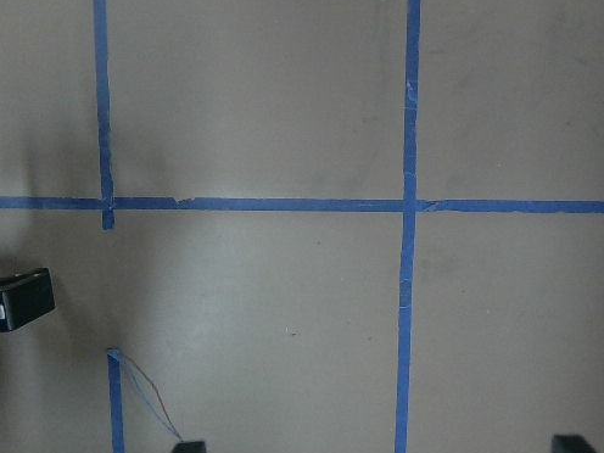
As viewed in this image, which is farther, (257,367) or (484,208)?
(257,367)

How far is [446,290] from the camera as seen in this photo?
46.3cm

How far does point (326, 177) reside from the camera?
0.46 m

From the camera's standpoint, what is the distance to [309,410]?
1.588ft

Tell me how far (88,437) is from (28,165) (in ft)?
0.78

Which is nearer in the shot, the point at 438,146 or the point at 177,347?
the point at 438,146

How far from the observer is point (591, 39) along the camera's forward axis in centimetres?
43.1

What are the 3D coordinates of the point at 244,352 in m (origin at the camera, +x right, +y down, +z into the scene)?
(-0.049, 0.107, 0.481)

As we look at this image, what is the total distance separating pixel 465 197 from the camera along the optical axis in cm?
45.3

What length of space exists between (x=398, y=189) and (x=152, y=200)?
0.20 m

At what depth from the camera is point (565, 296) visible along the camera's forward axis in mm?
457

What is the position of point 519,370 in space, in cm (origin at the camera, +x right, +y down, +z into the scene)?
(18.4, 12.2, 46.7)

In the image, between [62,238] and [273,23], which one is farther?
[62,238]

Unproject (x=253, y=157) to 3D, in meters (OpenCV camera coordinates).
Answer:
(-0.038, -0.055, 0.460)

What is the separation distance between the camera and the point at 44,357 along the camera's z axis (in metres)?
0.49

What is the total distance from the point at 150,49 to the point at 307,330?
25.8 cm

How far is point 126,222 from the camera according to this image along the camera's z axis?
47.4cm

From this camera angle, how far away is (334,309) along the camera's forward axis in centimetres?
47.1

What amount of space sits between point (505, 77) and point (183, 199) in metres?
0.27

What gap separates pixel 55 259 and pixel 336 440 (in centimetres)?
28.3

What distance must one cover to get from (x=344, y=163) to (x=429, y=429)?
239 millimetres
